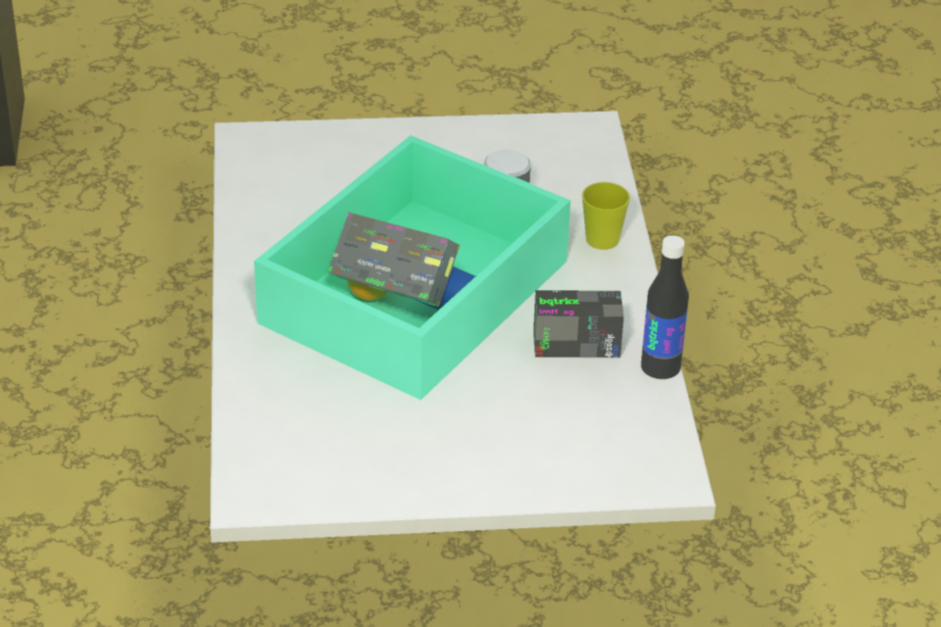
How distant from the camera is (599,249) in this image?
336.0cm

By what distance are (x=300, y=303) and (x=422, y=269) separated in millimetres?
187

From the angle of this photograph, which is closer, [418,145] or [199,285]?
[418,145]

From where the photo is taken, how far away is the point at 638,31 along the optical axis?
520.1cm

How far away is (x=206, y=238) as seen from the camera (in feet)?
14.830

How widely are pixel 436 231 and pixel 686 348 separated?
1040mm

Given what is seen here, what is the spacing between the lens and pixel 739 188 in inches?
185.22

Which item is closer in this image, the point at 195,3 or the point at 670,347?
the point at 670,347

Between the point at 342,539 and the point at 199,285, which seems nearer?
the point at 342,539

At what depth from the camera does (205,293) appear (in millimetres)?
4377

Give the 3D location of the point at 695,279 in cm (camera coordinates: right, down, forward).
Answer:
(47.1, -7.1, 445.0)

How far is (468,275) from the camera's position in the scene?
3.136 metres

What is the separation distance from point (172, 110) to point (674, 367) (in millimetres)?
2104

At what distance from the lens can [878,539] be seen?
387.2 cm

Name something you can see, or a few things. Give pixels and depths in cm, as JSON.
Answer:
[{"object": "cup", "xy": [604, 214], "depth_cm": 330.2}, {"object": "bottle", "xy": [666, 314], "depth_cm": 304.4}]

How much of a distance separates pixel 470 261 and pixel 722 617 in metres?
0.851

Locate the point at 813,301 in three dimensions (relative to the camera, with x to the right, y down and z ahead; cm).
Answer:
(70.9, -2.5, 440.3)

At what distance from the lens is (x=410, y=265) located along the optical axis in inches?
122.39
